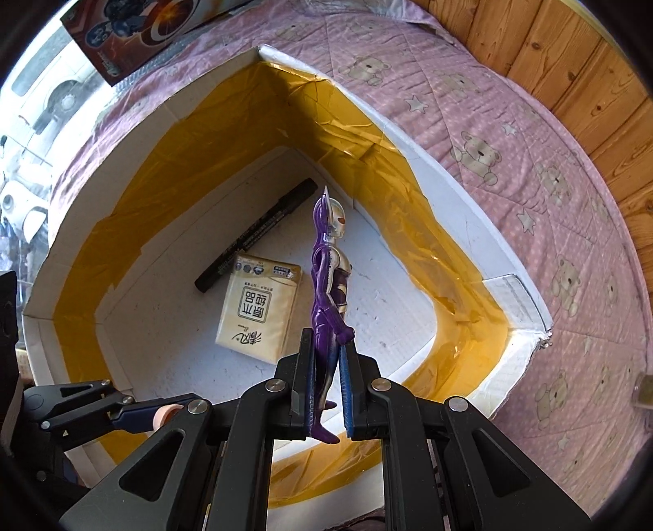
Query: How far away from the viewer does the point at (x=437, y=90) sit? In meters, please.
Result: 0.230 meters
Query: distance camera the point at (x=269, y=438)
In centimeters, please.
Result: 6.3 centimeters
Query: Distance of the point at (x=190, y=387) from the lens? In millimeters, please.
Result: 192 millimeters
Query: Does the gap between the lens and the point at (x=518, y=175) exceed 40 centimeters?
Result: no
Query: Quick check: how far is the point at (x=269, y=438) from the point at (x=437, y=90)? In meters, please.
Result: 0.359 meters
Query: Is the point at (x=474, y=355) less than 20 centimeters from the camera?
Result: yes
